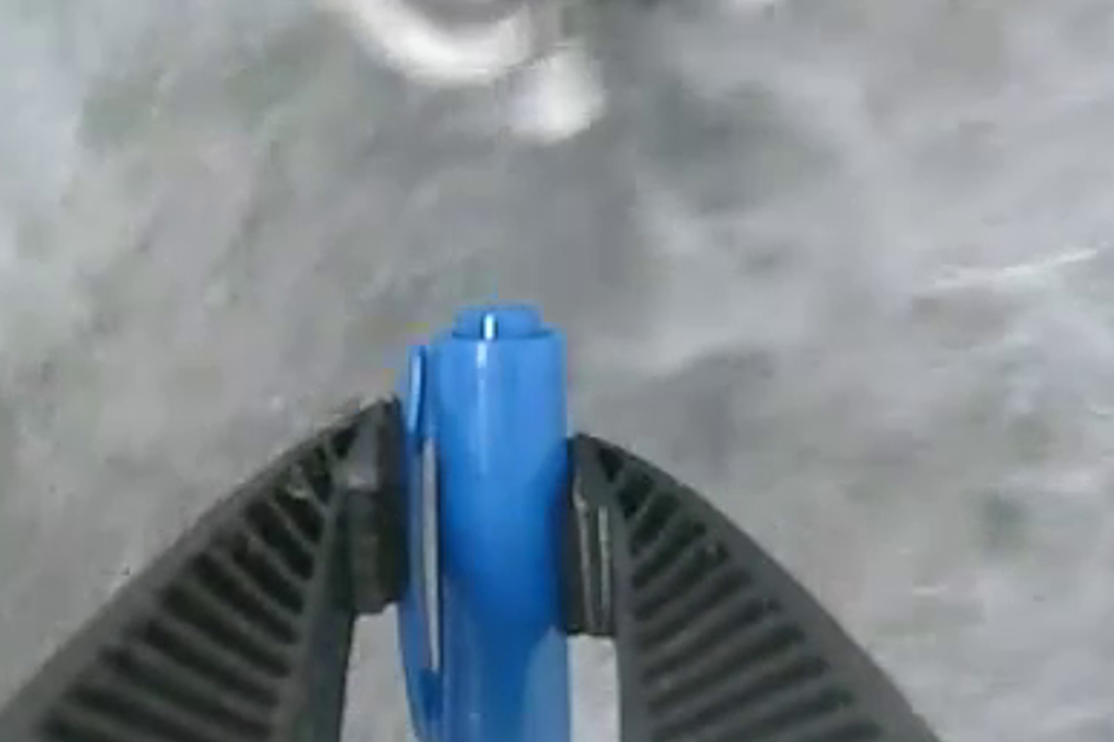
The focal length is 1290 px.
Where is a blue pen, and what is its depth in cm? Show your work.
Pixel: (482, 395)
Endpoints: (401, 624), (562, 624)
Span in pixels = 562 - 401 = 161 px
True span ≈ 1.5 cm
Depth = focal length × true span / span in pixels = 1290 × 1.5 / 161 = 12.0 cm
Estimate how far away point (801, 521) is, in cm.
21.3
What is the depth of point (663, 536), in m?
0.12
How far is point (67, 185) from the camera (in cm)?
20.4
